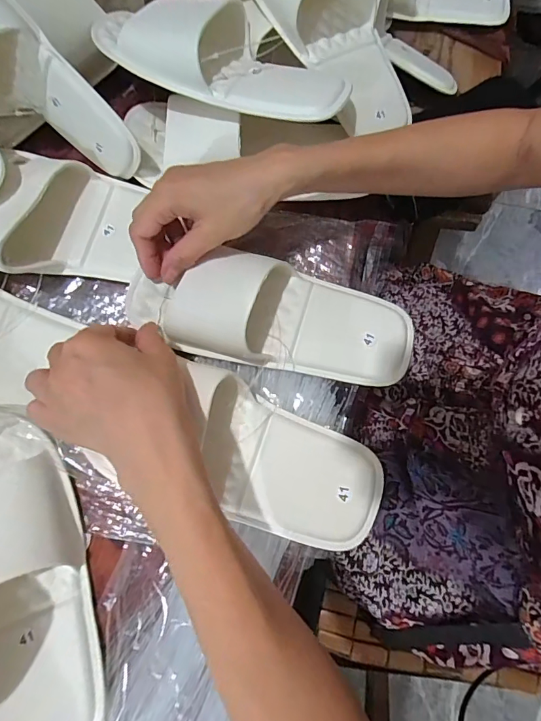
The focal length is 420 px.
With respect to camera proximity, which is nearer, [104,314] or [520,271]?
[104,314]

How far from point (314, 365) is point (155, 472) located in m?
0.154

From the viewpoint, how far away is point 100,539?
35.3cm

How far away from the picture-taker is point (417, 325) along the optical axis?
491mm

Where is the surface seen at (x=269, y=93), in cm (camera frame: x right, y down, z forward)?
(-0.1, -22.3, 31.8)

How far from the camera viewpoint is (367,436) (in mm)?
471

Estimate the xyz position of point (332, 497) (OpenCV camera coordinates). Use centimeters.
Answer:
(4.5, 9.4, 31.3)

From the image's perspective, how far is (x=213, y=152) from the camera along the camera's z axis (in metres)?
0.355

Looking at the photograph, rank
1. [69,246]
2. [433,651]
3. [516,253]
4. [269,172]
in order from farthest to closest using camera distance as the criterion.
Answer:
1. [516,253]
2. [433,651]
3. [69,246]
4. [269,172]

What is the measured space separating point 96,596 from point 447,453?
31.0cm

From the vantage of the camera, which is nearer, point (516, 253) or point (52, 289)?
point (52, 289)

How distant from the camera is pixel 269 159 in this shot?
0.926 ft

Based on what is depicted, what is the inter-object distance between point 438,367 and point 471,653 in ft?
0.849

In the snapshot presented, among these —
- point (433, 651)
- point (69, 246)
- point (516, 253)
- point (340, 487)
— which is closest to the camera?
point (340, 487)

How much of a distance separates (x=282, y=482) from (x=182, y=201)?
21.4 cm

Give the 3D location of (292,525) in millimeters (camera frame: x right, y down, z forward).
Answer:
(17, 115, 317)

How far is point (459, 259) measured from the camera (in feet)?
3.523

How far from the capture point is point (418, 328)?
1.610 ft

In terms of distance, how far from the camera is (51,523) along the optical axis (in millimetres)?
330

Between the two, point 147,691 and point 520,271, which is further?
point 520,271

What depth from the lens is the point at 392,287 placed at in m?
0.506

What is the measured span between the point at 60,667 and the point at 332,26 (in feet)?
1.853

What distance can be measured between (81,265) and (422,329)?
1.226ft
